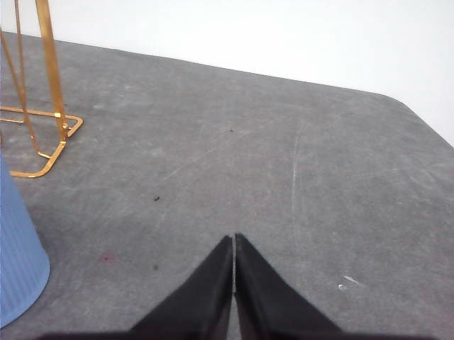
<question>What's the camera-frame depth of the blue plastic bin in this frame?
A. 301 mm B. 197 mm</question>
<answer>B.</answer>
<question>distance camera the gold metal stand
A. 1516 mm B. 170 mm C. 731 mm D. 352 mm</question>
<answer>D.</answer>
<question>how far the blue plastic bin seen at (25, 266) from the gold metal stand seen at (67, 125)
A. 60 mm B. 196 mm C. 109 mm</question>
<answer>B.</answer>
